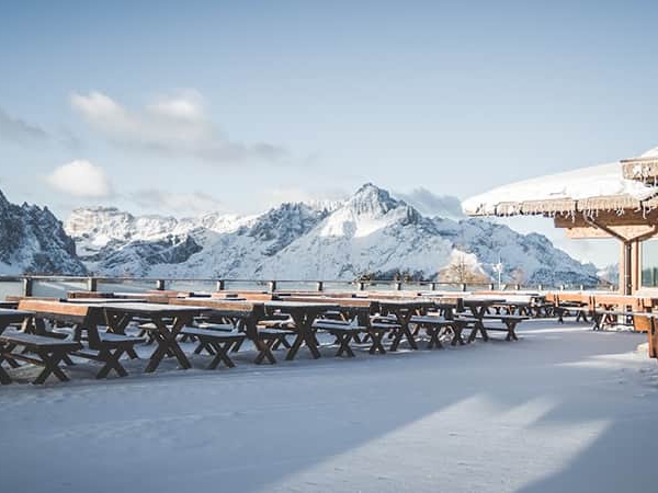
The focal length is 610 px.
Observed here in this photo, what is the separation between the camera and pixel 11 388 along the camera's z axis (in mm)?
4799

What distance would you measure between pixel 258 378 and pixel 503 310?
13.8m

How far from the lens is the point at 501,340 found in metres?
9.91

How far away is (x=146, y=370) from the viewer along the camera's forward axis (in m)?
5.76

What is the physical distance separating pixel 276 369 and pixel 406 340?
159 inches

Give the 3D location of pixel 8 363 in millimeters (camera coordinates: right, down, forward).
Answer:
(-3181, 1158, 6056)

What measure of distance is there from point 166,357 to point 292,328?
219 centimetres

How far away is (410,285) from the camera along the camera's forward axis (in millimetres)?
19221

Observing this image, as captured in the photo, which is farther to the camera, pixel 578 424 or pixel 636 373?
pixel 636 373

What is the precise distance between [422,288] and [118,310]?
51.3 feet

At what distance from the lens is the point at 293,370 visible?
20.0ft

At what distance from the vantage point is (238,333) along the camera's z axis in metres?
6.20

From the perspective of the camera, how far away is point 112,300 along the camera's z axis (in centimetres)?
779

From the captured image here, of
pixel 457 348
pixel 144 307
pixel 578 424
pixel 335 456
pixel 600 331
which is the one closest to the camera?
pixel 335 456

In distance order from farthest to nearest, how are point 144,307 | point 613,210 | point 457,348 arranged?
point 613,210 → point 457,348 → point 144,307

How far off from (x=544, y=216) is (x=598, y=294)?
268 cm

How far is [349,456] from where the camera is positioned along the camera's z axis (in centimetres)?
317

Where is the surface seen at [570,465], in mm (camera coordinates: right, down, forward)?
(1227, 1110, 3083)

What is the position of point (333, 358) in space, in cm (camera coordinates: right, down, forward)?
(6, 132, 713)

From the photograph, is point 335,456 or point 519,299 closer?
point 335,456

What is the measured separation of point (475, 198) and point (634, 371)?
4350 millimetres

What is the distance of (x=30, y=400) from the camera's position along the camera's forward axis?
4.36 m

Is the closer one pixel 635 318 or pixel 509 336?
pixel 635 318
